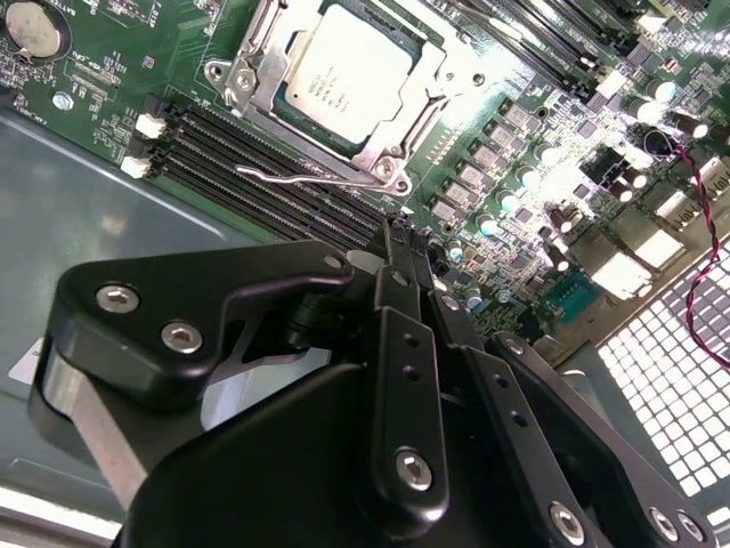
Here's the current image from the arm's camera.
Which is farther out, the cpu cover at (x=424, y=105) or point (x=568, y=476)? The cpu cover at (x=424, y=105).
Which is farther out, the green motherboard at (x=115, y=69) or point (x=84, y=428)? The green motherboard at (x=115, y=69).
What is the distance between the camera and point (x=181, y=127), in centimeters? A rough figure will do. 19 centimeters.
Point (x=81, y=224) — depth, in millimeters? 214 millimeters.
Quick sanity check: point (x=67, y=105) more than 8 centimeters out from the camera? Yes.
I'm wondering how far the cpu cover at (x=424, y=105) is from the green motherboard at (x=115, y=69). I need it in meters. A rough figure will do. 0.13 meters.
